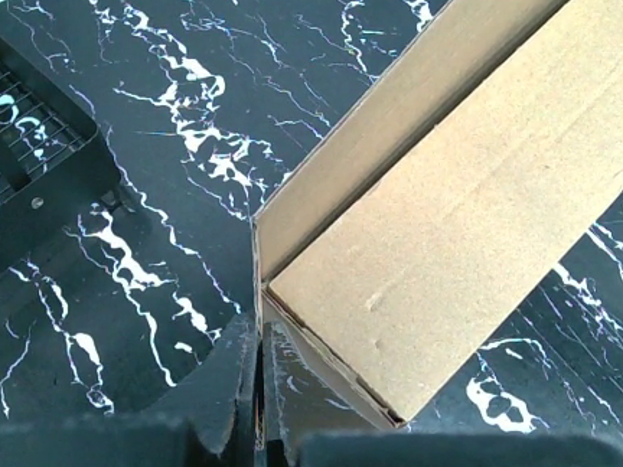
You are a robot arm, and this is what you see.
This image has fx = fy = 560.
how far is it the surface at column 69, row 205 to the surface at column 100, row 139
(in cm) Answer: around 4.9 centimeters
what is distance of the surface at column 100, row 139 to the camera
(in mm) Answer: around 356 millimeters
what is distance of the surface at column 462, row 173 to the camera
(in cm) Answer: around 19.5 centimeters
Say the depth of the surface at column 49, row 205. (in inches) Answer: around 13.7 inches
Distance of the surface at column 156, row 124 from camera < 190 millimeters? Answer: no
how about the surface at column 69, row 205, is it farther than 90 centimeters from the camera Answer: no
